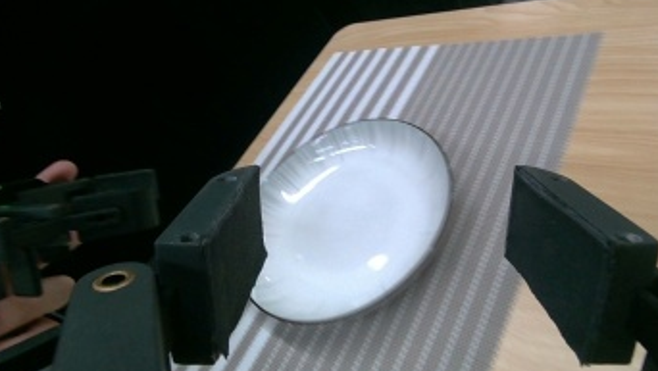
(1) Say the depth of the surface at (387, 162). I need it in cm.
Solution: 34.3
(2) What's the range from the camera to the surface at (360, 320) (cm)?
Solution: 28.0
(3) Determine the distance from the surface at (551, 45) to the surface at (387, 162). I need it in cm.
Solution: 17.7
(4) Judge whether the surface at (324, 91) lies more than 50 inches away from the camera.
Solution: No.
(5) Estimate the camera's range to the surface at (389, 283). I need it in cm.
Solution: 26.8
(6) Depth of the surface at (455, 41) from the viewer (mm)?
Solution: 419
